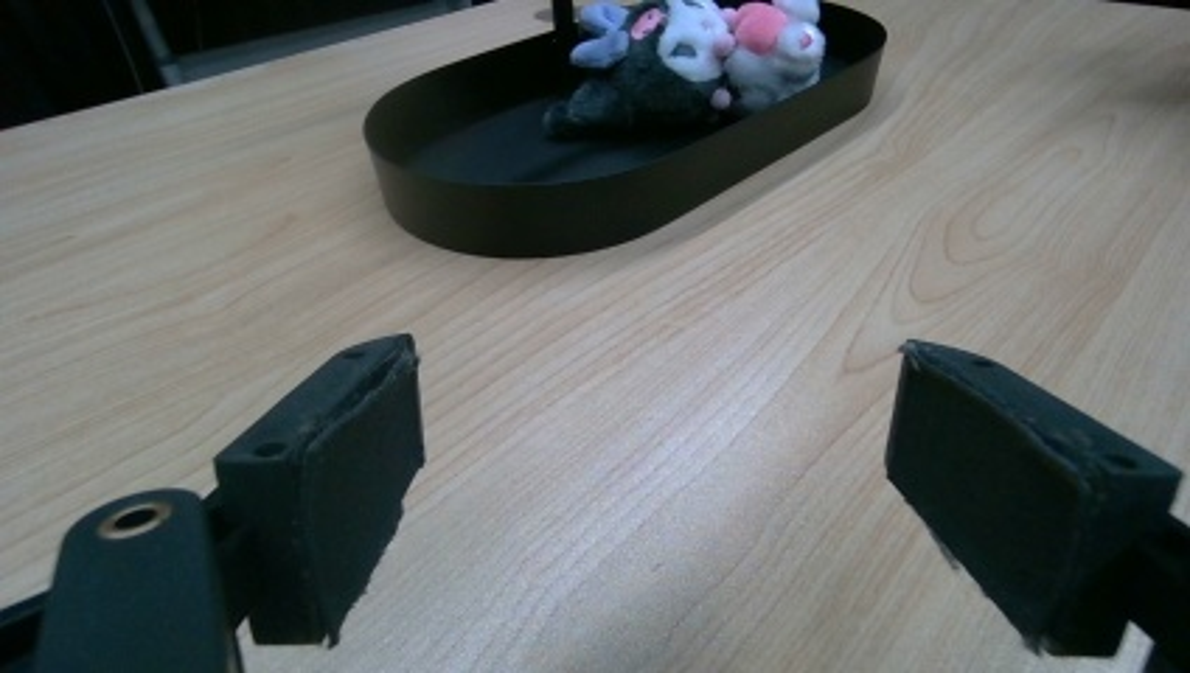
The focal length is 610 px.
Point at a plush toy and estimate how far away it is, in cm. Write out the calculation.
Pixel: (776, 60)
Edge pixels: (728, 56), (820, 56)
Size in pixels = 820 - 728 = 92 px
True size ≈ 4.1 cm
Distance = focal length · true size / size in pixels = 610 · 4.1 / 92 = 27.2 cm
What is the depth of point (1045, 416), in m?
0.070
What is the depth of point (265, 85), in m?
0.407
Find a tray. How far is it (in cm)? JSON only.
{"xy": [498, 192], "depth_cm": 21.4}
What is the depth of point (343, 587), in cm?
7.3
